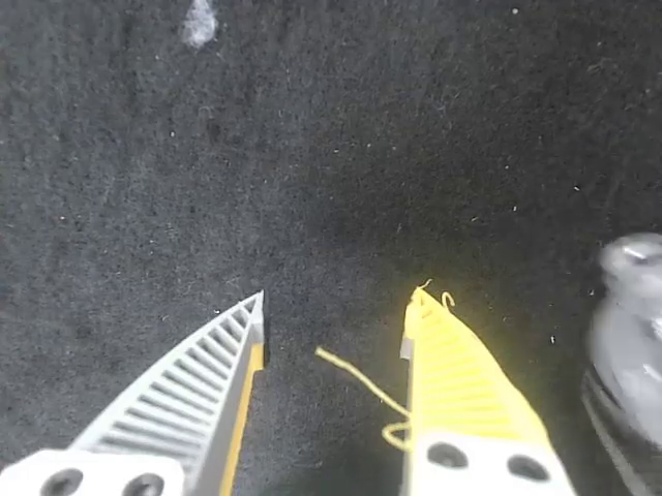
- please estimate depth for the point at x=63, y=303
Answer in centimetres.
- Its depth is about 15.8 centimetres.
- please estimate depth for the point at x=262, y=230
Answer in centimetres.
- Its depth is about 15.1 centimetres.
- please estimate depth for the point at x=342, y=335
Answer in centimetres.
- Its depth is about 16.5 centimetres.
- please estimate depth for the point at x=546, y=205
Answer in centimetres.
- Its depth is about 15.1 centimetres.
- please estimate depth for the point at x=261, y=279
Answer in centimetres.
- Its depth is about 15.7 centimetres.
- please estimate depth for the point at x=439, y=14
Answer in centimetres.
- Its depth is about 13.0 centimetres.
